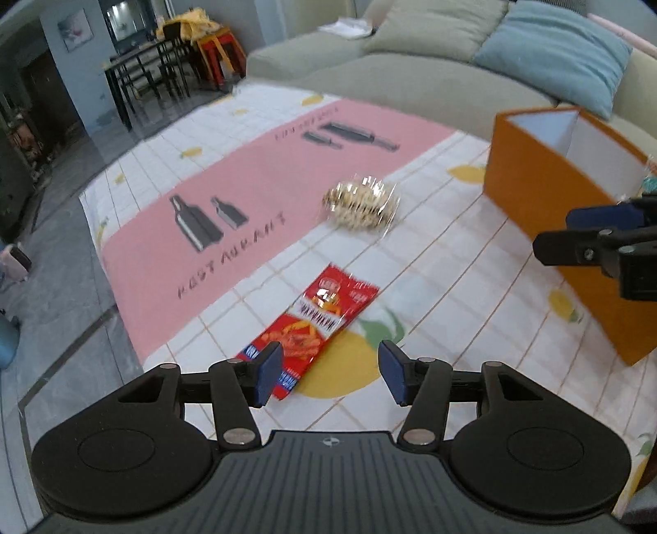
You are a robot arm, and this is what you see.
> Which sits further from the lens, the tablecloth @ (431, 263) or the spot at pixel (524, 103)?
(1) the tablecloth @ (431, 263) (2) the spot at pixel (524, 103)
2
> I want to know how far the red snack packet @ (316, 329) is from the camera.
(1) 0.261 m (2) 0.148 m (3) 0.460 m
1
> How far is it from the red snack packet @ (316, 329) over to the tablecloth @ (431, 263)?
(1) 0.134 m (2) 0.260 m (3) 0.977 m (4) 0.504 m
1
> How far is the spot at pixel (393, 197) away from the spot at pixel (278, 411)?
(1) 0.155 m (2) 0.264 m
2
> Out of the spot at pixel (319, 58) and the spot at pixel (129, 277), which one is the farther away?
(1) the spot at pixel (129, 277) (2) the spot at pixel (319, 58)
2
